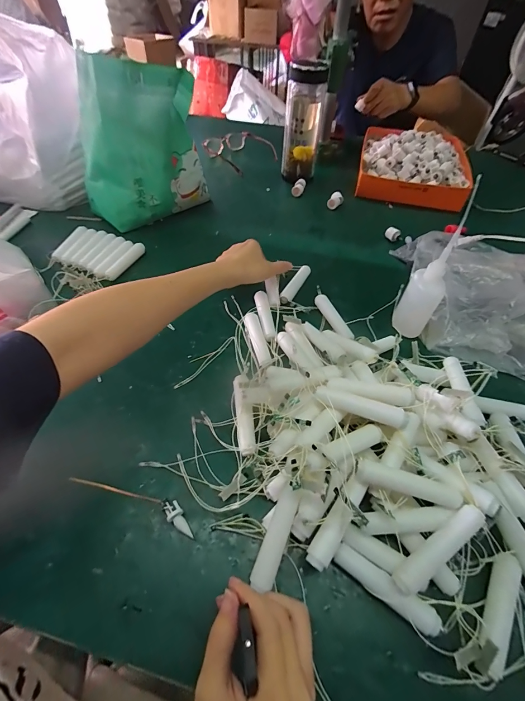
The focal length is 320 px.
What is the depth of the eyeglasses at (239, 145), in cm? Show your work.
Edges: (210, 158), (273, 144)
Real span ≈ 16.4 cm
Span in pixels = sqrt((273 - 210)^2 + (158 - 144)^2) = 65 px
Distance from the camera = focal length * real span / span in pixels = 320 * 16.4 / 65 = 80.7 cm
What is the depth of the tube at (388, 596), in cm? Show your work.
Edges: (337, 551), (440, 631)
Real span ≈ 10.7 cm
Span in pixels = sqrt((440 - 337)^2 + (631 - 551)^2) = 130 px
Distance from the camera = focal length * real span / span in pixels = 320 * 10.7 / 130 = 26.3 cm
